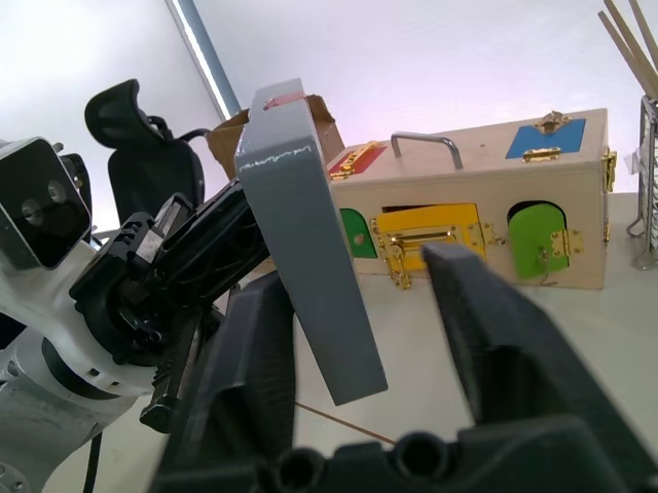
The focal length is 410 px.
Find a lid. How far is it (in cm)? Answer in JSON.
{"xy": [308, 298], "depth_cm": 9.2}
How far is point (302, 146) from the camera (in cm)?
7.8
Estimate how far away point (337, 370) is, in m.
0.104
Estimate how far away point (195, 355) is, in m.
0.141
